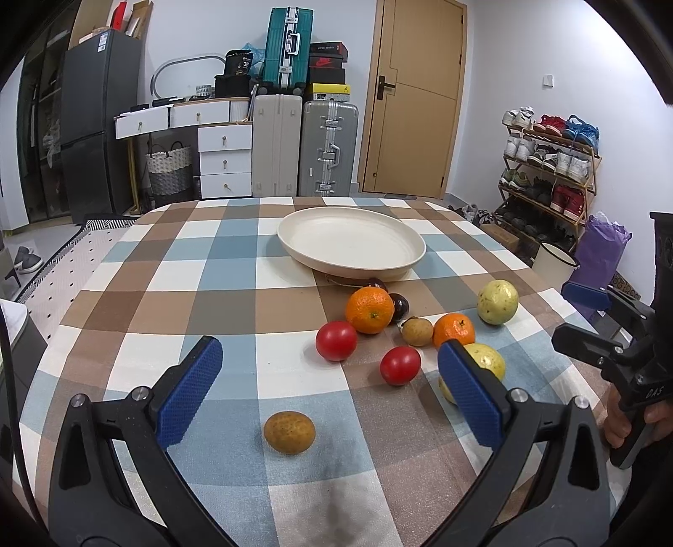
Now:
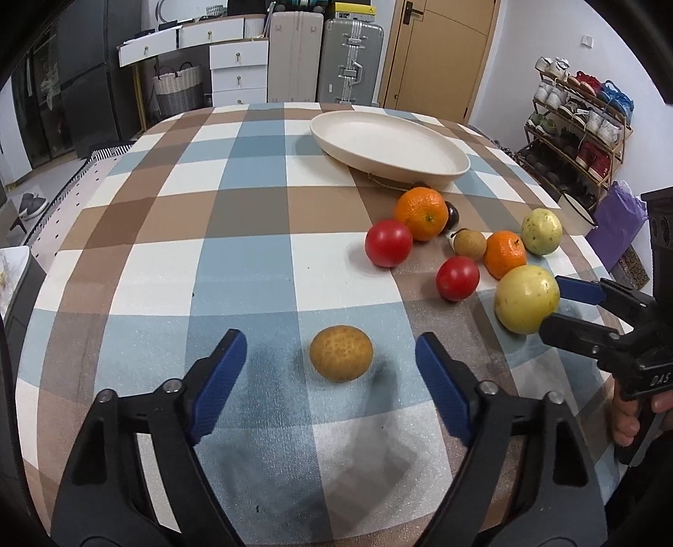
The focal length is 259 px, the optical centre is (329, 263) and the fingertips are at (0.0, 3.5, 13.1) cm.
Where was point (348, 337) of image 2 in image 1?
[291, 420]
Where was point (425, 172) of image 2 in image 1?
[376, 269]
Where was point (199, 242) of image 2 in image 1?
[181, 338]
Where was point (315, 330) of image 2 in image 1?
[270, 414]
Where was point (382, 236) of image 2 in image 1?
[329, 336]
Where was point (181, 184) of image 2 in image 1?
[166, 282]
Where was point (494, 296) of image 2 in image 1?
[438, 377]
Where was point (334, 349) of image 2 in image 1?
[279, 429]
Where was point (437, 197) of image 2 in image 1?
[381, 294]
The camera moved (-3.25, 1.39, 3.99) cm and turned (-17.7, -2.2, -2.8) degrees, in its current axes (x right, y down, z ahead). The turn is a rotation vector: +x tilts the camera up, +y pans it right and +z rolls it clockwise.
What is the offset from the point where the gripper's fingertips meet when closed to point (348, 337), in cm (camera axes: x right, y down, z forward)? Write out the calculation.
Same point in image 1: (291, 420)
Lens distortion: too large to triangulate
Estimated depth ≈ 13.2 cm
Right of the camera = (x − centre x) × depth ÷ focal length = (348 − 329) × 13.2 ÷ 259 = 1.0 cm
Down from the camera = (y − centre y) × depth ÷ focal length = (337 − 263) × 13.2 ÷ 259 = 3.8 cm
From the fingertips = (right, down, depth) − fingertips = (1.0, 3.8, 13.2) − (0.0, 3.5, 13.1) = (1.0, 0.3, 0.1) cm
Would the fingertips close on that exact spot? yes
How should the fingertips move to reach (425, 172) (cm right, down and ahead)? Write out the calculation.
Same point in image 1: (376, 269)
Lens distortion: too large to triangulate
Estimated depth ≈ 25.1 cm
Right of the camera ≈ 10.2 cm
Down from the camera ≈ -9.8 cm
From the fingertips = (right, down, depth) − fingertips = (10.2, -9.8, 25.1) − (0.0, 3.5, 13.1) = (10.2, -13.3, 12.0) cm
Would the fingertips close on that exact spot? no
